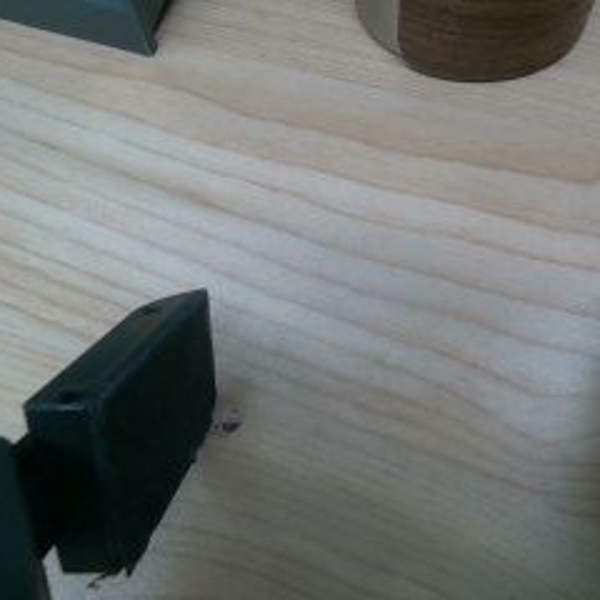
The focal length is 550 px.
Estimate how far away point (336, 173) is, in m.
0.128
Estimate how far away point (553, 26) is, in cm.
13.0
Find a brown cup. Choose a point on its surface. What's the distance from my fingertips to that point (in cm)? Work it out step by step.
Where the fingertips would meet: at (417, 331), depth ≈ 11.2 cm
Brown cup: at (466, 41), depth ≈ 12.9 cm
Ahead = object depth − fingertip depth = 12.9 − 11.2 = 1.7 cm
Right of the fingertips ≈ 1.3 cm
Down from the fingertips ≈ -6.8 cm
Distance = √(ahead² + right² + down²) = √(1.7² + 1.3² + (-6.8)²) = 7.1 cm
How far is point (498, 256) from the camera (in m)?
0.117
